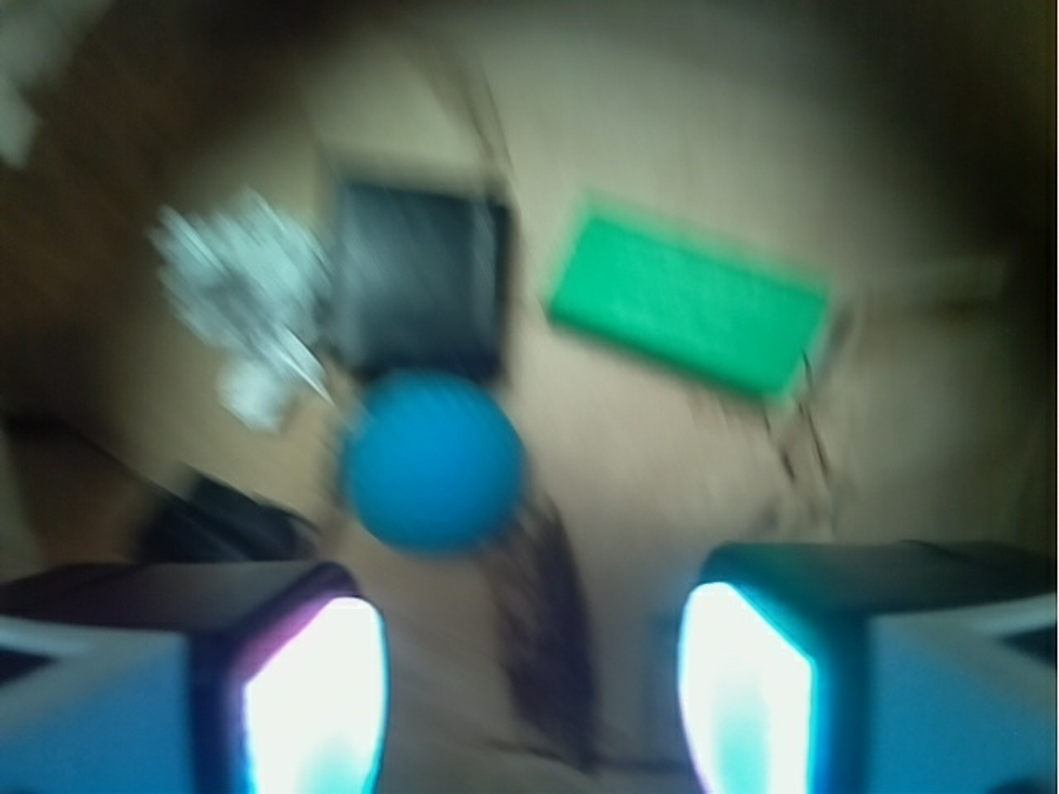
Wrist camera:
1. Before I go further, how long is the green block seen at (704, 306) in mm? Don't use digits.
fifty-nine millimetres
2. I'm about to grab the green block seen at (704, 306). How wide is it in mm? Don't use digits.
twenty-nine millimetres
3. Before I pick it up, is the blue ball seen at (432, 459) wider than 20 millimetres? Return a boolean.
true
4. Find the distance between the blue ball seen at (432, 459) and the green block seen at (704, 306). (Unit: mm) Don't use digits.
sixty-nine millimetres
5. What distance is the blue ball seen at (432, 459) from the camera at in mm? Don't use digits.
one hundred ten millimetres
